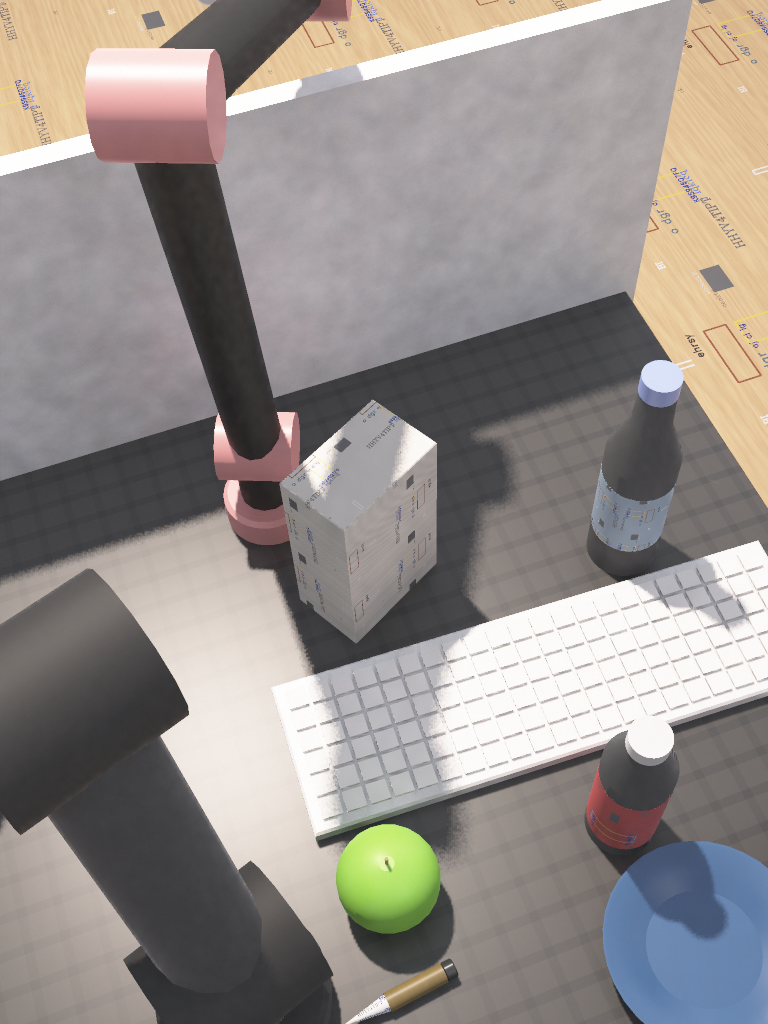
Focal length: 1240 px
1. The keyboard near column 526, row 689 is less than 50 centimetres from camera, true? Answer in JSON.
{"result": false}
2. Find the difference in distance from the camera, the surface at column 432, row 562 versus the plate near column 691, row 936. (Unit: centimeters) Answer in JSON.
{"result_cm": 17.4}
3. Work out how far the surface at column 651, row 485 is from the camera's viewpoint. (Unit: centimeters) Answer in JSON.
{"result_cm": 94.7}
